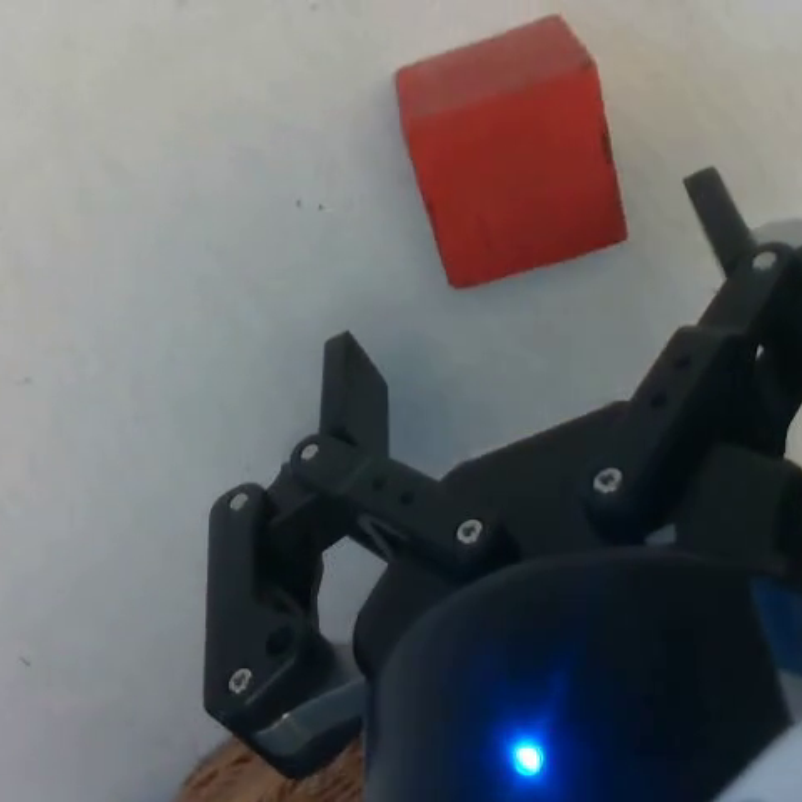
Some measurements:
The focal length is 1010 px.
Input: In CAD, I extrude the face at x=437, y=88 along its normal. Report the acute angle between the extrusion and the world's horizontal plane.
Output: 0 deg
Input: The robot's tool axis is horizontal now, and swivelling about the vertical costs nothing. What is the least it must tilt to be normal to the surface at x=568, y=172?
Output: 87 deg
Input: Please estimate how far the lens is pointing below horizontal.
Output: 57 deg
